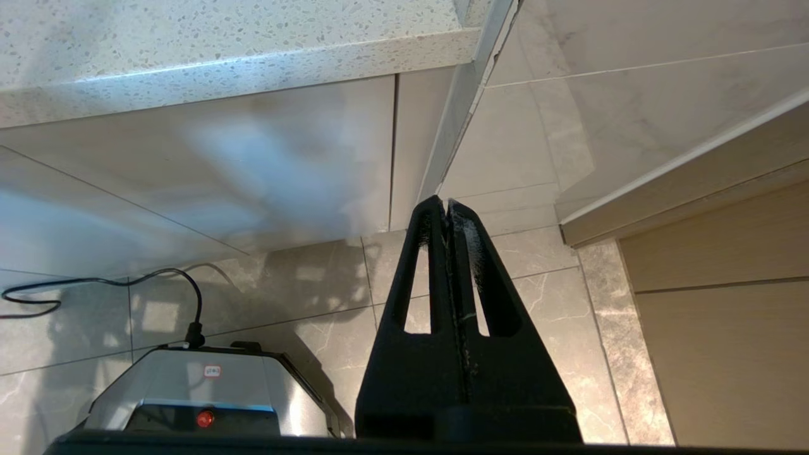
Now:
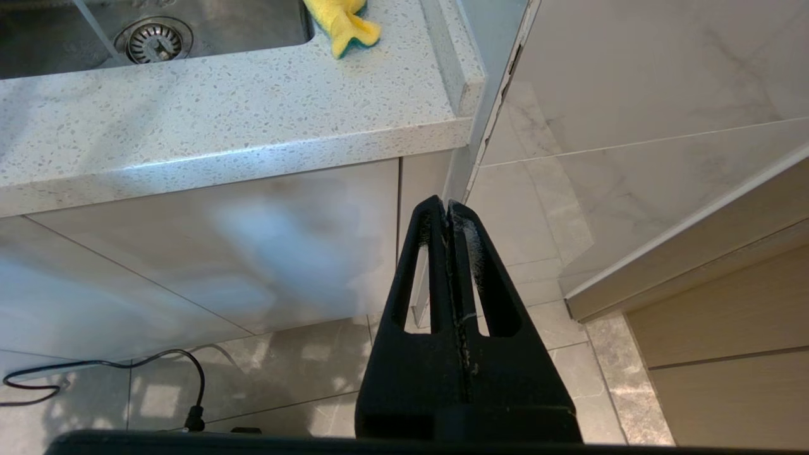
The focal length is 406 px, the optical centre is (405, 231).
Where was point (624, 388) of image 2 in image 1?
[609, 310]
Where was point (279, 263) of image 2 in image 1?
[267, 187]
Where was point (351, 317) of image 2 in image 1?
[345, 239]
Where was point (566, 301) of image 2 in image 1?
[561, 226]
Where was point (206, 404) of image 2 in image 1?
[205, 320]
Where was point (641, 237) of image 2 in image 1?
[646, 165]
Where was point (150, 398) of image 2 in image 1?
[150, 313]
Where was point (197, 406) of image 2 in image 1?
[196, 322]
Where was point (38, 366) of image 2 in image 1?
[35, 283]
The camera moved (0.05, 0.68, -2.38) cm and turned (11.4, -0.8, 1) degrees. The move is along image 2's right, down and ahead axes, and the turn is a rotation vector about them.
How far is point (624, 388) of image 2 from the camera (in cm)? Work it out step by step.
Same point in image 1: (609, 310)
Lens distortion: small
With the camera's turn undone = (609, 310) rotated by (-11.4, 0.8, -1) degrees = (631, 395)
Shift in x = 631 - 624 = 7 px, too small to triangulate
Estimated depth ≈ 94.5 cm
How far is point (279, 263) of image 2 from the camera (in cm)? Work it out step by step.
Same point in image 1: (267, 187)
Lens distortion: small
With the camera's turn undone = (267, 187) rotated by (-11.4, 0.8, -1) degrees = (273, 270)
Shift in y = 270 - 263 = 7 px, too small to triangulate
Estimated depth ≈ 57.7 cm
